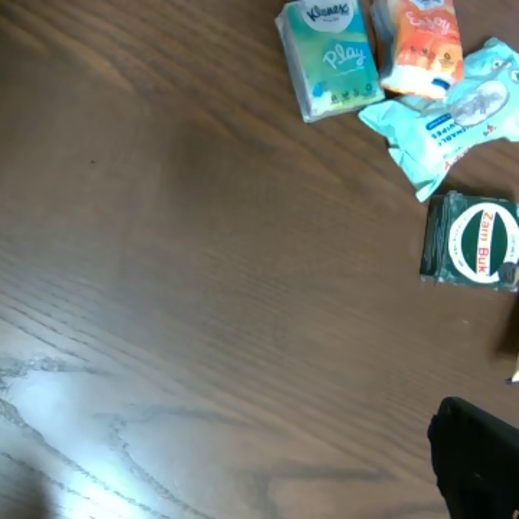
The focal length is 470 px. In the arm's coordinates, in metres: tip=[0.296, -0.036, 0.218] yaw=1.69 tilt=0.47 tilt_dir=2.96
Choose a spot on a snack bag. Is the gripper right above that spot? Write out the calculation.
Snack bag: at (493, 108)
Spot straight below the gripper: (150, 305)
Error right in the image ~ 0.221 m
Error up in the image ~ 0.133 m
Image right, in the arm's axes = (cos(yaw), sin(yaw)) = (cos(1.69), sin(1.69)) = (-0.119, 0.993)
Image up, in the arm's axes = (-sin(yaw), cos(yaw)) = (-0.993, -0.119)
Move = error right * image right + error up * image up = 0.221 * (-0.119, 0.993) + 0.133 * (-0.993, -0.119) = (-0.158, 0.204) m
Target = tip + move = (0.296, -0.036) + (-0.158, 0.204) = (0.138, 0.168) m
Length of the move = sqrt((-0.158)**2 + 0.204**2) = 0.258 m
Lined up (within 0.02 m)? 0.258 >= 0.02, so no
